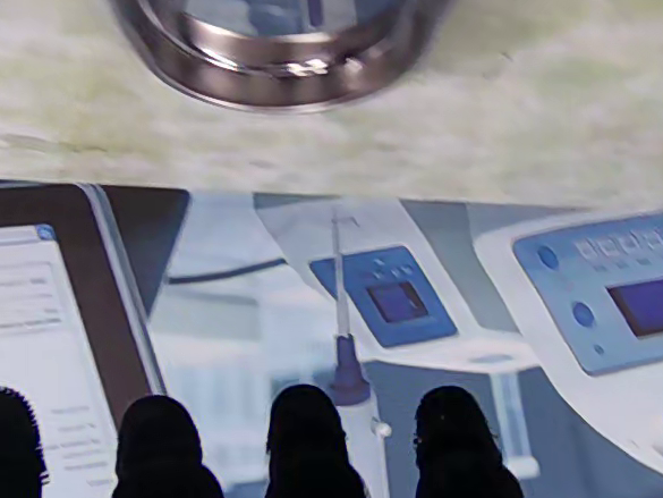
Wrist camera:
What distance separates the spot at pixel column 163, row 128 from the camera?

37 cm

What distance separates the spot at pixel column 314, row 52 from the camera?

28 cm

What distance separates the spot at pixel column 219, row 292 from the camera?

54 cm

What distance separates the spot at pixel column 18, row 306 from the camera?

49 cm

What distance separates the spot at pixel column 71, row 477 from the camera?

47 cm

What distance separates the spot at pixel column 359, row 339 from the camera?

57 cm

